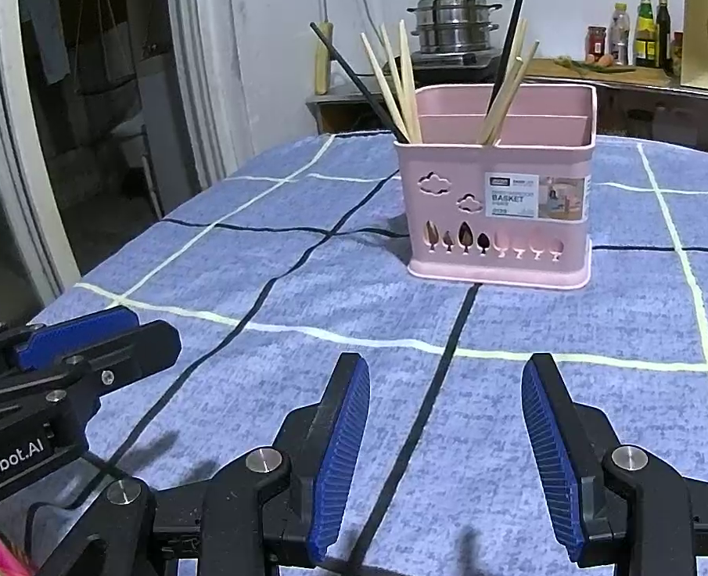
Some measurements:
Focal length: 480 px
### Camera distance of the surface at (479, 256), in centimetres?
36.1 centimetres

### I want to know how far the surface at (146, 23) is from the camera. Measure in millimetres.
2505 millimetres

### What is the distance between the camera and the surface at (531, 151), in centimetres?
29.8 centimetres

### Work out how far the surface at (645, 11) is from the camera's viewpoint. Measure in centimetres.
115.9 centimetres

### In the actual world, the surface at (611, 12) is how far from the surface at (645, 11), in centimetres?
12.8 centimetres

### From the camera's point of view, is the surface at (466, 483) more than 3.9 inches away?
yes

